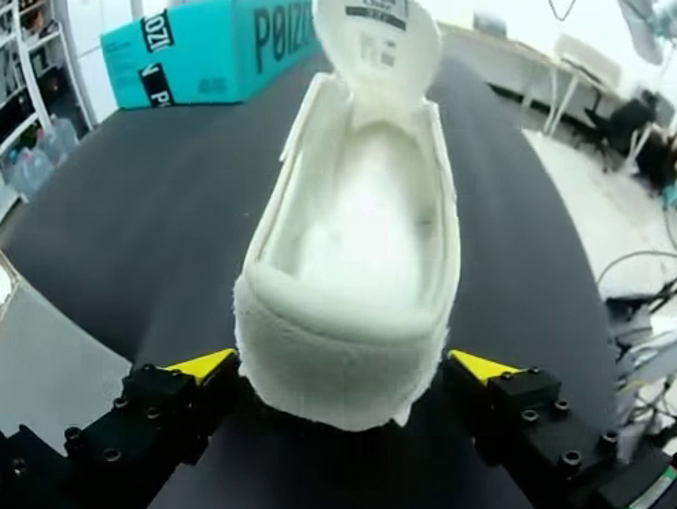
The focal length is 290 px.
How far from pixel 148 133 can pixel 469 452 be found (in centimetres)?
46.2

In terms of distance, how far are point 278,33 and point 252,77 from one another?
0.106 meters

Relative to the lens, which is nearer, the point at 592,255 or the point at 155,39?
the point at 155,39

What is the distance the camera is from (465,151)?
0.295 meters

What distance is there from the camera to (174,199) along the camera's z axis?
0.226 m

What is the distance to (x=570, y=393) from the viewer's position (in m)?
0.138

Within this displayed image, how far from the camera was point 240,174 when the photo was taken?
0.247 meters

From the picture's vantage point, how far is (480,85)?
0.481 metres

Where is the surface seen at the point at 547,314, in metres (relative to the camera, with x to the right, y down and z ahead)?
(0.159, 0.047, 0.175)

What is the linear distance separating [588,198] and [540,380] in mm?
2428

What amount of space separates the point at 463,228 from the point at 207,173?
0.774 ft

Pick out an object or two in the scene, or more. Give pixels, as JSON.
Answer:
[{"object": "shoe", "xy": [351, 240]}]

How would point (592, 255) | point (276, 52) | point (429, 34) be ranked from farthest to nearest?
point (592, 255)
point (276, 52)
point (429, 34)

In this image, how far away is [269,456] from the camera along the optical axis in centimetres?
12.1

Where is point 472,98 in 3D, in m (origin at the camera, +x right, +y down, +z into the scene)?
(0.236, -0.276, 0.419)

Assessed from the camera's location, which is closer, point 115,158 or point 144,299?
point 144,299

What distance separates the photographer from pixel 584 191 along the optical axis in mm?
1615

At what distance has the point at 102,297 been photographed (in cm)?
16.3
